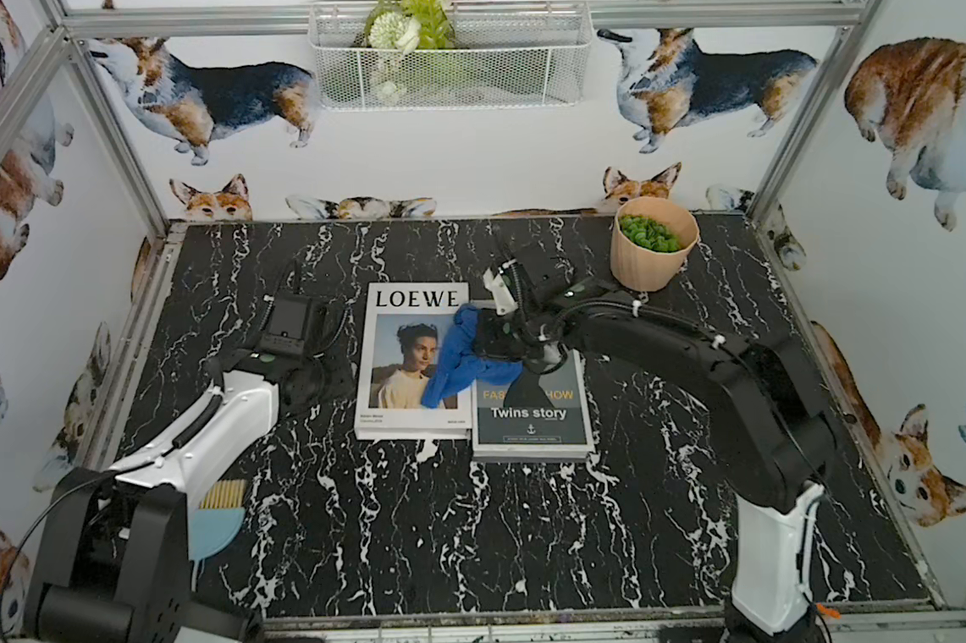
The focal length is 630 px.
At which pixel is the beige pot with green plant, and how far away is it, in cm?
(653, 239), 105.3 cm
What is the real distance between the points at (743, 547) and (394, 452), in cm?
48.0
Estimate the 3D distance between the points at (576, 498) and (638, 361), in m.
0.338
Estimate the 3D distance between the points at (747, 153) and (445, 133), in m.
0.566
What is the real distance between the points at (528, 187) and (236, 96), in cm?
56.3
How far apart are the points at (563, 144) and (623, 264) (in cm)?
24.6
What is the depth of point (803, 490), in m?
0.563
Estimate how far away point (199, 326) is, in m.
1.088
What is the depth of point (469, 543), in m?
0.850
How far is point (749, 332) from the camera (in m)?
1.081
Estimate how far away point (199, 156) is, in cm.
115.9
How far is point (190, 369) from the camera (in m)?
1.034
